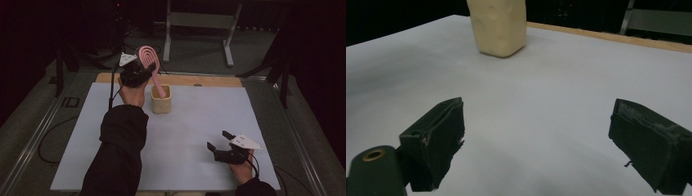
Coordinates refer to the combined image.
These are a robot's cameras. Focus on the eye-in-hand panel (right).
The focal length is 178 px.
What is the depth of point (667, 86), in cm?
23.6
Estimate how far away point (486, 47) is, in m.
0.331
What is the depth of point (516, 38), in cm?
32.2
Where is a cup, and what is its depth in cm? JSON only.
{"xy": [498, 26], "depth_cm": 29.1}
